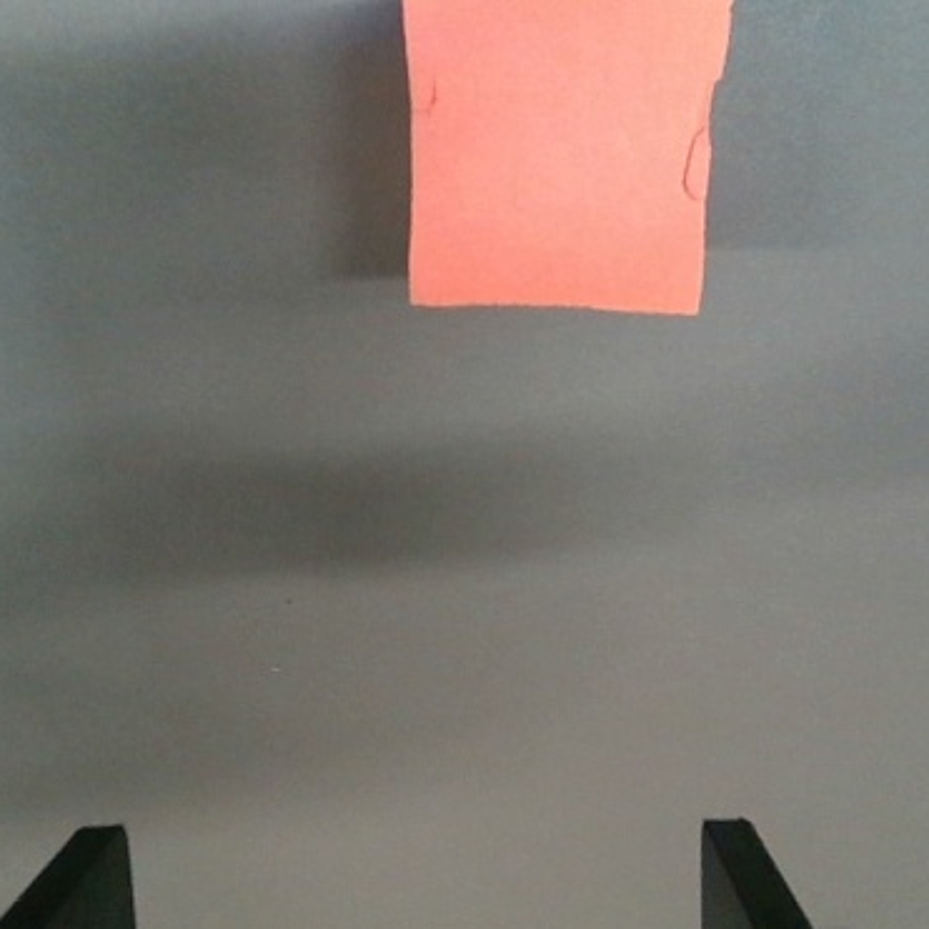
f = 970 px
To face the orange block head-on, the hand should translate 0.027 m to the right and 0.133 m up.
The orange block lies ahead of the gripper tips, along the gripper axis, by 0.043 m.
